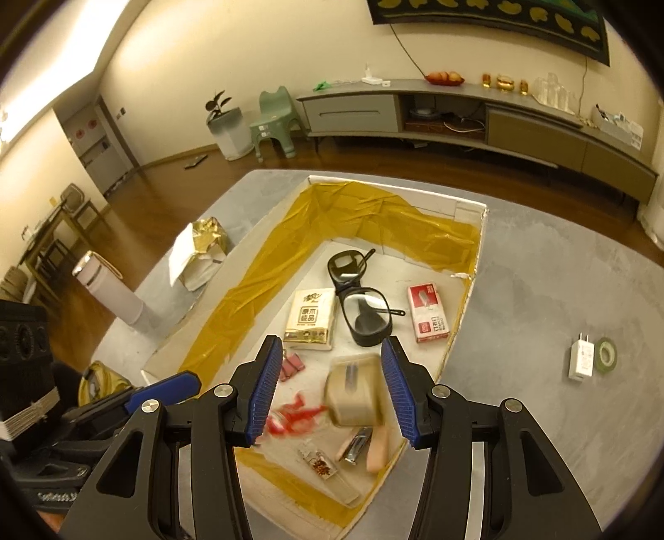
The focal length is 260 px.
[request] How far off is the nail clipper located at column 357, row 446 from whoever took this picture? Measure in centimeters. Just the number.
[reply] 19.7
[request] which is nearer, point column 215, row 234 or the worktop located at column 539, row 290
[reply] worktop located at column 539, row 290
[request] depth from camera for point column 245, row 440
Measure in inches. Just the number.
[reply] 2.5
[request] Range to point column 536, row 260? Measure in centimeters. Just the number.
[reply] 28.7
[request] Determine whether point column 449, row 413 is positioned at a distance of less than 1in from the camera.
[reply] No
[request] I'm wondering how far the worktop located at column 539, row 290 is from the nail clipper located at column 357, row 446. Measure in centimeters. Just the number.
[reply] 29.9
